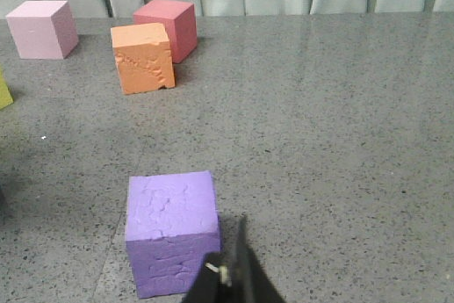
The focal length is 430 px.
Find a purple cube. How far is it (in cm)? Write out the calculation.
Pixel: (173, 221)
Opposite edges: (165, 174), (178, 292)
Size in pixels = √((178 − 165)² + (292 − 174)²) = 119 px
Physical size ≈ 8.2 cm
Distance = focal length × physical size / size in pixels = 430 × 8.2 / 119 = 29.6 cm
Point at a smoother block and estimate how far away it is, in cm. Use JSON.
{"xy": [176, 15], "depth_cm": 54.7}
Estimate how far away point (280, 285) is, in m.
0.303
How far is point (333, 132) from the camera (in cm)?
44.3
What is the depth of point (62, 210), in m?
0.370
